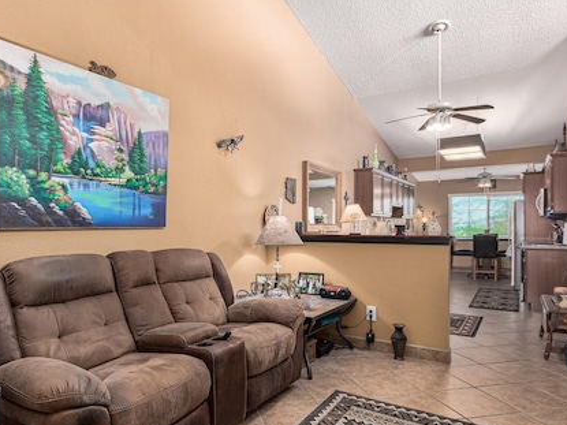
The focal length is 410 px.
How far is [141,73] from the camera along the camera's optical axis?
2972 mm

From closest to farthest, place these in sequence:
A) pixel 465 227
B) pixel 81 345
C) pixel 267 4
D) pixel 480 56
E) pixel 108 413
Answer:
pixel 108 413 → pixel 81 345 → pixel 267 4 → pixel 480 56 → pixel 465 227

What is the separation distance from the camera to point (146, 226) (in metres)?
2.97

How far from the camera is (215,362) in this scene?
2120mm

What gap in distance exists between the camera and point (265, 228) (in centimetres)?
385

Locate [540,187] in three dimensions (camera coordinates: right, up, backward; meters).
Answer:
(4.14, 0.39, -7.13)

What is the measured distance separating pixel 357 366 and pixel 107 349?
2184 mm

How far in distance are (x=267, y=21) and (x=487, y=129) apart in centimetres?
538

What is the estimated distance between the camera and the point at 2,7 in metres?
2.13

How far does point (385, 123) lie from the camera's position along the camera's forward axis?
308 inches

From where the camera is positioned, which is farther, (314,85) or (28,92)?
(314,85)

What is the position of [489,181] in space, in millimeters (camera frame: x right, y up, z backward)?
(4749, 715, -10098)

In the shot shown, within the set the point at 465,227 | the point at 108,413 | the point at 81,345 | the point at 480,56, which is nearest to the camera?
the point at 108,413

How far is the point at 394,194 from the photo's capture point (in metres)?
8.00

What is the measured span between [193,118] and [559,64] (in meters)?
5.09

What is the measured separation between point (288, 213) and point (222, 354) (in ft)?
9.48

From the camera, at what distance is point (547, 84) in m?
6.32

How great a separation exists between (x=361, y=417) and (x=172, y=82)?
278 centimetres

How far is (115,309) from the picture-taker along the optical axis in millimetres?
2344

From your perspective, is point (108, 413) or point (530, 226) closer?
point (108, 413)

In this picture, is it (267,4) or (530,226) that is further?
(530,226)

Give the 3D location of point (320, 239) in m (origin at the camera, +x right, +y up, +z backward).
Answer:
(0.36, -0.29, -4.31)

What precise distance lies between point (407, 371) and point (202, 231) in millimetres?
2084
